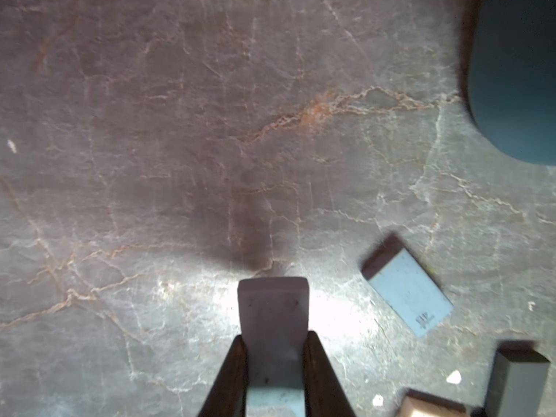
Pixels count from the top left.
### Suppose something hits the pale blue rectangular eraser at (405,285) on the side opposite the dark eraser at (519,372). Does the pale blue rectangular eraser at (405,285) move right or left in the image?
right

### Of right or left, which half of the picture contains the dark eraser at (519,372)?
right

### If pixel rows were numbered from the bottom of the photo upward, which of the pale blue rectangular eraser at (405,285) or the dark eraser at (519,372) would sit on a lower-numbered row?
the dark eraser

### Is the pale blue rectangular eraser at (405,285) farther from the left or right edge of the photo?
left

